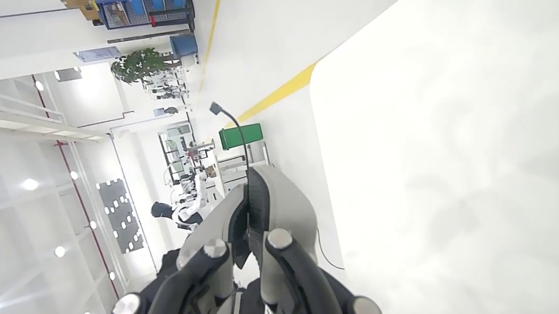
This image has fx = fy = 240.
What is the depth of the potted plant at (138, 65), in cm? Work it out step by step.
True size ~ 112.2 cm
Endpoints: (116, 76), (164, 55)
Apparent size = sqrt((164 - 116)**2 + (76 - 55)**2) = 52 px
Distance = focal length * true size / apparent size = 240 * 112.2 / 52 = 517.8 cm
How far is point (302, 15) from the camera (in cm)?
148.7
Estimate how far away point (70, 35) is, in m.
3.931
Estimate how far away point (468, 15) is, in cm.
20.3
